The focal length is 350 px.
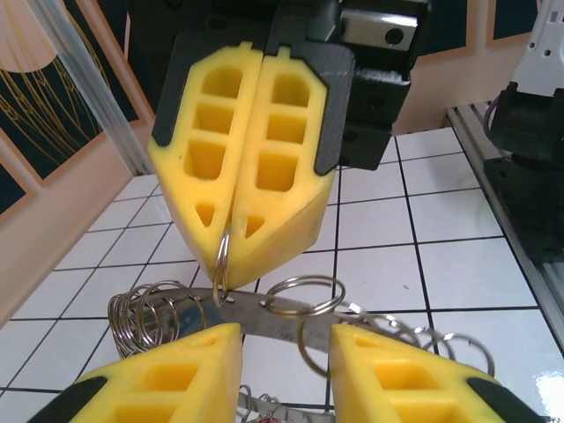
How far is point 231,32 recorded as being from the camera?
101 mm

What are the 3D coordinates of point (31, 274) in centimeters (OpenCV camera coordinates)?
(-43.8, 10.7, 60.7)

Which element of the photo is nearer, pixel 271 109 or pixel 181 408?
pixel 181 408

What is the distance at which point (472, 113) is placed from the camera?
643mm

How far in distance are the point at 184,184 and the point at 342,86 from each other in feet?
0.165

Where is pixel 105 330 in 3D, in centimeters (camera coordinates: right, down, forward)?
(-23.2, 15.6, 45.8)

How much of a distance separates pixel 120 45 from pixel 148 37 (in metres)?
0.723

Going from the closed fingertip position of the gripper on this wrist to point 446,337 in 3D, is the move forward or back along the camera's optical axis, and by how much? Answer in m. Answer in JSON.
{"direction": "forward", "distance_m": 0.235}

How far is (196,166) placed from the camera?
0.319ft

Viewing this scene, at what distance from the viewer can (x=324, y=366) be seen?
0.341 metres

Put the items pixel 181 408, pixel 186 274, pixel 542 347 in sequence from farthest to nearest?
pixel 186 274 > pixel 542 347 > pixel 181 408

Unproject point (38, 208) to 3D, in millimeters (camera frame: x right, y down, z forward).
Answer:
(-448, -9, 639)

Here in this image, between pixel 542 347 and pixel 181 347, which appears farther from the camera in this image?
pixel 542 347

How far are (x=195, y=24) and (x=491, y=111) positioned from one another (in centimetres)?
39.6

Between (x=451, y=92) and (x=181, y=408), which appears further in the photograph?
(x=451, y=92)

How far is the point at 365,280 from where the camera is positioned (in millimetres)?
410

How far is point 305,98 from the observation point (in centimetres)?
9.9

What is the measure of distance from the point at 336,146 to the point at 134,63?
2.577 feet

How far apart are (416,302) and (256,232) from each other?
332 mm

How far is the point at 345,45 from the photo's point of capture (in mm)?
123

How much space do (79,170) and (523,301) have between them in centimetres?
79.7

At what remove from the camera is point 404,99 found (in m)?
0.132

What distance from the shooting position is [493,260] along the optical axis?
15.11 inches

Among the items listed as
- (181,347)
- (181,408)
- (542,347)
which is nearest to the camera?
(181,408)

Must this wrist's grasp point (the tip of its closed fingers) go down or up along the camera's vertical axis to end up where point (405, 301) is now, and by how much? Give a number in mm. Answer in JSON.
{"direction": "down", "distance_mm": 61}

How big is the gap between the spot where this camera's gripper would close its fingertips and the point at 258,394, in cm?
28.3

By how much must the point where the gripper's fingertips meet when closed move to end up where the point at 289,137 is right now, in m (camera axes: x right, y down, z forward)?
(0.001, -0.055, 0.005)
